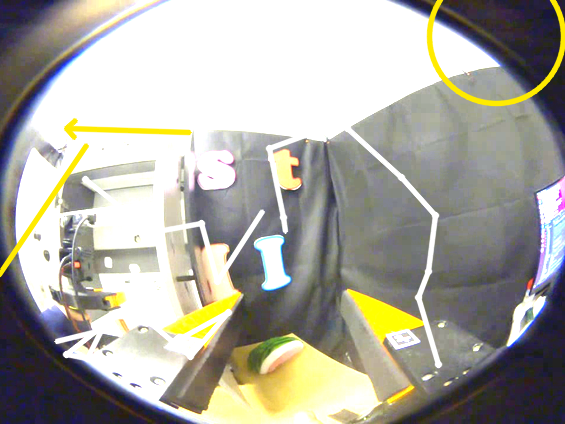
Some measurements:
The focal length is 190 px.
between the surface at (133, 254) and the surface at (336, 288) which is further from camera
the surface at (336, 288)
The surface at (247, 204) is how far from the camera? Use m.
approx. 0.908 meters
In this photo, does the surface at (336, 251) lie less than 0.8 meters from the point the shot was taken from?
no
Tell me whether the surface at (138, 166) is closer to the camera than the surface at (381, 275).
yes
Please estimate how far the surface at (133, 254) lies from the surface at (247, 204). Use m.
approx. 0.595 meters
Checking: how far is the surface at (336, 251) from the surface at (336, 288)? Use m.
approx. 0.264 meters
